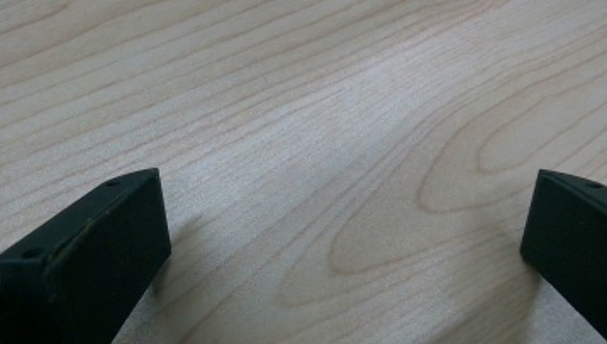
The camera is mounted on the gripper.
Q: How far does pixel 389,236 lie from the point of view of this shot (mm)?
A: 76 millimetres
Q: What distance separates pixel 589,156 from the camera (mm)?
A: 83 millimetres
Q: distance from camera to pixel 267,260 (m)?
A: 0.074 metres
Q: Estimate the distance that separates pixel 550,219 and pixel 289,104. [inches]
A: 2.4 inches
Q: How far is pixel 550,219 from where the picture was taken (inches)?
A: 2.4 inches
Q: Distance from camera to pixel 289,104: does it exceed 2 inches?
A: yes
